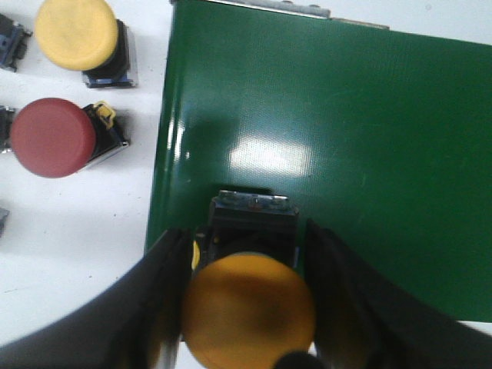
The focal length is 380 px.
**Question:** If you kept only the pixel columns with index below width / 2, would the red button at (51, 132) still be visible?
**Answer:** yes

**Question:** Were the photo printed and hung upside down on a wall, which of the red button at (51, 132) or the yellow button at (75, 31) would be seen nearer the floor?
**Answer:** the yellow button

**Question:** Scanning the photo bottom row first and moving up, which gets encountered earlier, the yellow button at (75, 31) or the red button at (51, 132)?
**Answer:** the red button

